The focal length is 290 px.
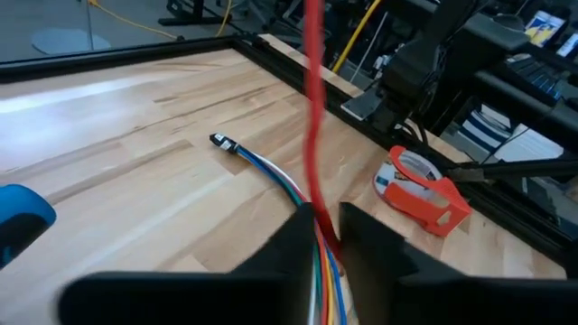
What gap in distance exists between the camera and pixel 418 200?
1.281 ft

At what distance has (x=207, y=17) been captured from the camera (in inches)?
117.02

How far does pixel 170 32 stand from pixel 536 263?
2.820m

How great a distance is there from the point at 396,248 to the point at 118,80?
480 millimetres

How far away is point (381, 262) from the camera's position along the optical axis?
6.3cm

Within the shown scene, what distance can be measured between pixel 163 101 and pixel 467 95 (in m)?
0.793

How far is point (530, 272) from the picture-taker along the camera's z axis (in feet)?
1.390

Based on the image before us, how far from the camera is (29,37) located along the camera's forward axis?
1751mm

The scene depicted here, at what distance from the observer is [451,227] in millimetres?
396

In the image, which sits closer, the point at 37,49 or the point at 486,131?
the point at 37,49

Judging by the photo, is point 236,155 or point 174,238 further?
point 236,155

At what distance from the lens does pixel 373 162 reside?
49.5 cm

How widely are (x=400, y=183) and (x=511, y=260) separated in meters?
0.213

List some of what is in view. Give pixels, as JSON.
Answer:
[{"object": "single red strand", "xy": [316, 207]}]

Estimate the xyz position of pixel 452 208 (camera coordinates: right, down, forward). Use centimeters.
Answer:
(20.9, 5.6, 38.0)

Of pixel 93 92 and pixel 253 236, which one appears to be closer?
pixel 253 236

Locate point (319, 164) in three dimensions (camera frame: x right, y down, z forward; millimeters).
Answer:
(41, -1, 442)

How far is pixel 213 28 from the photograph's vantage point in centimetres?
288.6
